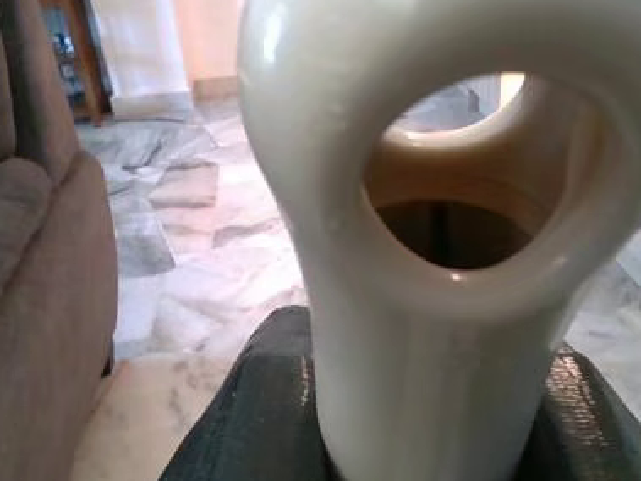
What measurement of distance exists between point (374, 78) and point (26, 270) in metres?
0.896

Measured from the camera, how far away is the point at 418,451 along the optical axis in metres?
0.059

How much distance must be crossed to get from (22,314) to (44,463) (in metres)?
0.191

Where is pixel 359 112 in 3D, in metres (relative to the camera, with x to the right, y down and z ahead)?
(0.004, -0.011, 0.061)

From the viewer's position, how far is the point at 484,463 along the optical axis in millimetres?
61

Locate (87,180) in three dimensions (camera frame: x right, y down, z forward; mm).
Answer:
(-386, -98, 1173)

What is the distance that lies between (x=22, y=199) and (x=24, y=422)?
0.958 feet

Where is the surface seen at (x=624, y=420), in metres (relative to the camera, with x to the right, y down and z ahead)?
(0.033, 0.019, 0.071)

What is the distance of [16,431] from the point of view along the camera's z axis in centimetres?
80.1

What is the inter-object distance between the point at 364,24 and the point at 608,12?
0.067 feet

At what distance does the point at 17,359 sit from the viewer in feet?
2.698

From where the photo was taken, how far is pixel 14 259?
85.3 cm

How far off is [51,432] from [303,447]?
0.927 meters

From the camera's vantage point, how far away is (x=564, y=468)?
2.59 inches

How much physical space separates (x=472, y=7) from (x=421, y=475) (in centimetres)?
4.0

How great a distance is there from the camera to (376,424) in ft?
0.193

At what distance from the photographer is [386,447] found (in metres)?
0.060

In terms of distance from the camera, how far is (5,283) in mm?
826
